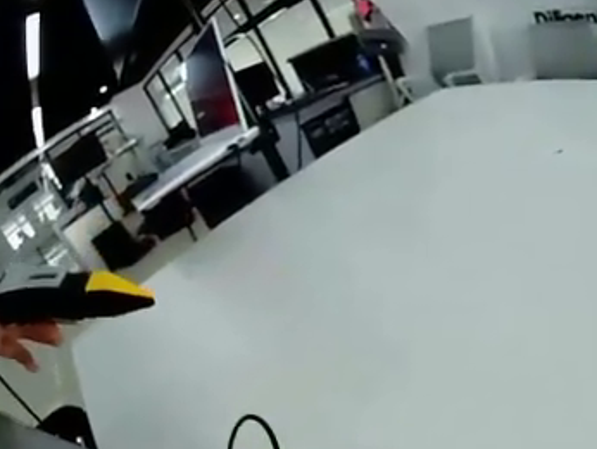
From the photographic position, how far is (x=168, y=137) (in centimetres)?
488.9

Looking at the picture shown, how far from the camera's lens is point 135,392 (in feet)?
0.954

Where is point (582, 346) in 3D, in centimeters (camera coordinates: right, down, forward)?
(17.3, 6.3, 16.3)

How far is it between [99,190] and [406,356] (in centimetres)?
387.1

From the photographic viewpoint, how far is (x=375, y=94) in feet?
7.376

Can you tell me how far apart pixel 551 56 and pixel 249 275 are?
2327mm

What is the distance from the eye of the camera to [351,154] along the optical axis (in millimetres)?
708

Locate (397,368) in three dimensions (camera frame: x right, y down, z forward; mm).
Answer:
(64, 89, 213)

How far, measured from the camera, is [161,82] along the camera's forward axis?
464.9 centimetres

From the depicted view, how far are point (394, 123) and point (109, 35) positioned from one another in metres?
0.726

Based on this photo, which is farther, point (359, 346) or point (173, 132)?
point (173, 132)

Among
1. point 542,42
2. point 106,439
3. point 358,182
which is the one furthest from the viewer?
point 542,42

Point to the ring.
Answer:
[235, 444]

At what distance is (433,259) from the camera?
0.989ft

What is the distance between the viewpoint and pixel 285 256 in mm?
417

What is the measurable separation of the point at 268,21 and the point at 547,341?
4071mm

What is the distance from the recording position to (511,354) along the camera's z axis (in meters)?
0.184

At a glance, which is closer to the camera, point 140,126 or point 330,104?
point 330,104
